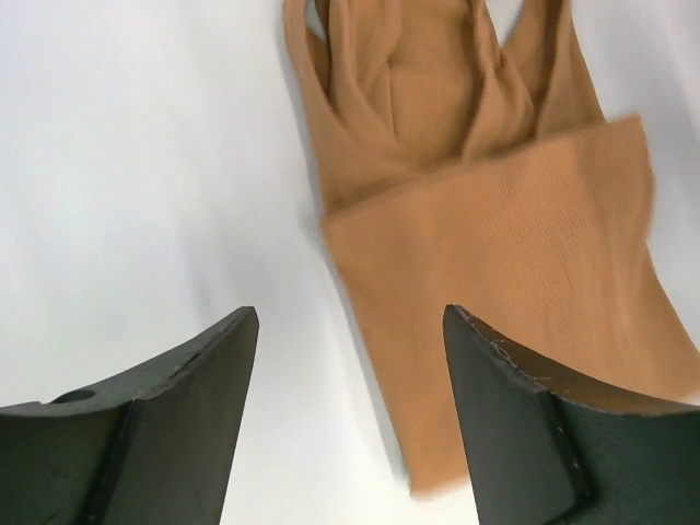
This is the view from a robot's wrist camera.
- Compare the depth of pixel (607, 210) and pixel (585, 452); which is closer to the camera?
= pixel (585, 452)
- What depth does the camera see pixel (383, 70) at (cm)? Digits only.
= 23.5
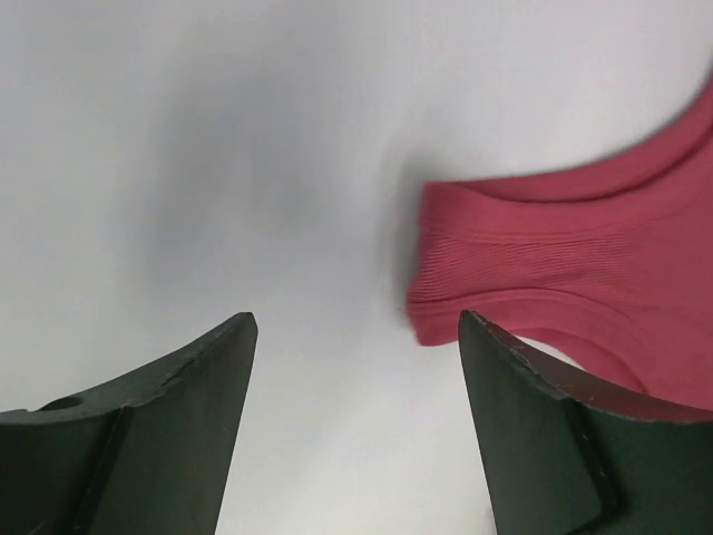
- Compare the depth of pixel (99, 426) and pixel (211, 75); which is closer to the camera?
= pixel (99, 426)
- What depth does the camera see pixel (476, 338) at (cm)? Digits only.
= 13.0
